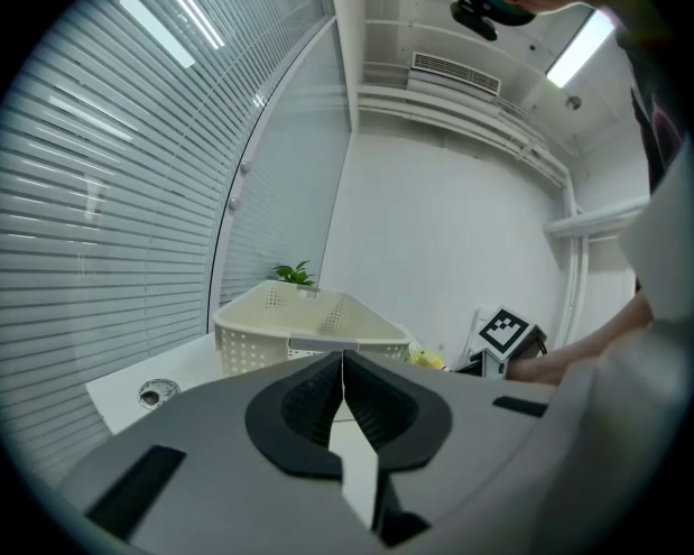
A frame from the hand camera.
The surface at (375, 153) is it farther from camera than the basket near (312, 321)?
Yes.
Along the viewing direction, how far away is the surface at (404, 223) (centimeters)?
About 161.9 cm.
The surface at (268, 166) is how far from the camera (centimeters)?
About 47.7 cm.
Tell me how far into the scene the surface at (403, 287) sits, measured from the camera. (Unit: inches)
About 64.6 in.
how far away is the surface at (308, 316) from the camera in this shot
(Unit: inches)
About 20.0 in.
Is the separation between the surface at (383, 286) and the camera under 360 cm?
Yes.
